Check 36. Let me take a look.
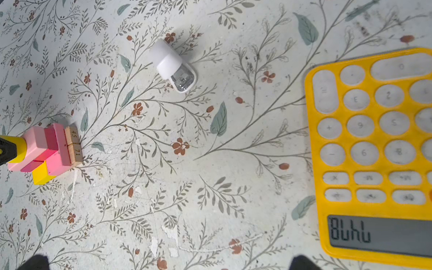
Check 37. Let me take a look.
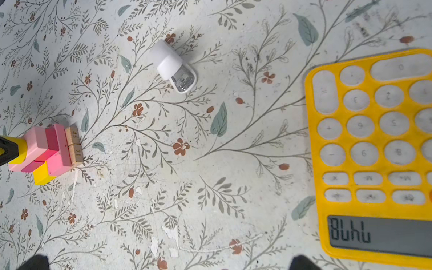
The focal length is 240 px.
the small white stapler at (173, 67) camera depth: 0.23 m
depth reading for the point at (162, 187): 0.26 m
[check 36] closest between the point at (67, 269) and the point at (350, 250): the point at (350, 250)
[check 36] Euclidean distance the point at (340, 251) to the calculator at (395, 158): 0.07 m
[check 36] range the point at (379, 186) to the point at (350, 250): 0.05 m
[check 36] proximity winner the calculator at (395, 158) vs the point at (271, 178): the calculator at (395, 158)
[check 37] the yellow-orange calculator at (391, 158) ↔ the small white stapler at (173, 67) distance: 0.18 m
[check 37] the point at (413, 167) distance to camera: 0.19 m
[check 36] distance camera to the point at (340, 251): 0.20 m
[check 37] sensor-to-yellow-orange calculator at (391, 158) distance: 0.20 m
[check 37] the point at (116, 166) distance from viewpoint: 0.29 m
